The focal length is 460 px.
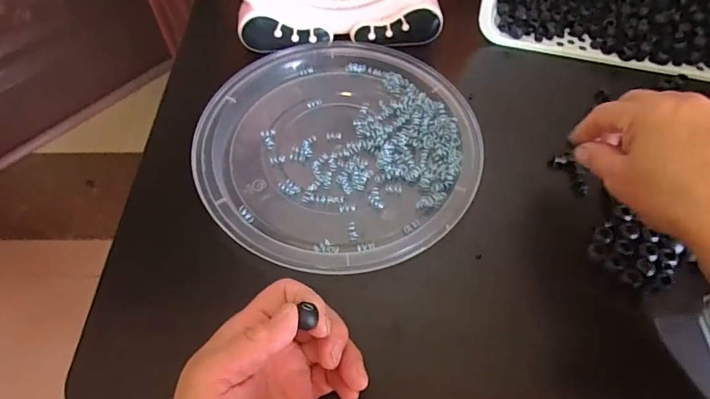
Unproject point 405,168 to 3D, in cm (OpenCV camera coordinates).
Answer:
(4.2, -2.6, 38.2)

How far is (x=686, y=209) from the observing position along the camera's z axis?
252mm

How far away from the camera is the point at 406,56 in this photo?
17.53 inches

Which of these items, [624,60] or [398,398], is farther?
[624,60]

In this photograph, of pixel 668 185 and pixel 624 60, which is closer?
pixel 668 185

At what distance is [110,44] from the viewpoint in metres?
1.37

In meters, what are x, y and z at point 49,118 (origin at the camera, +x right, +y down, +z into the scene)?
(-0.955, -0.255, 1.421)

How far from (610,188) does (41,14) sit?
1.34 m

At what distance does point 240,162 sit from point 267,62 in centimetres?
11.3

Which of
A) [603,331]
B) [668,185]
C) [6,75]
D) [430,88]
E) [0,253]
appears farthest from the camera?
[0,253]

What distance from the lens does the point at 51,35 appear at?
3.977 ft

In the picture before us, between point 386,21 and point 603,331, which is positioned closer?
point 603,331

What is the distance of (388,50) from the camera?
44.8 centimetres

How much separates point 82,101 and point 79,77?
9.8 cm

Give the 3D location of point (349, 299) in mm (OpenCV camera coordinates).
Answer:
(-5, 84, 384)

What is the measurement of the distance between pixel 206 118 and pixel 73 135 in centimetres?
129.9

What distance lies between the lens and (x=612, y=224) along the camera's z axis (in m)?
0.35

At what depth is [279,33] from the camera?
439mm

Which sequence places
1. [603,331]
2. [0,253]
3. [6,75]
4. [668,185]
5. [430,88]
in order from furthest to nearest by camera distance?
[0,253] → [6,75] → [430,88] → [603,331] → [668,185]

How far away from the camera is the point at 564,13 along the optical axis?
1.574 ft

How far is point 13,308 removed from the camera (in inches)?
57.14

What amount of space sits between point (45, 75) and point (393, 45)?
1.26m

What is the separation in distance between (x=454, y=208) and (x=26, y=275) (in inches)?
61.84
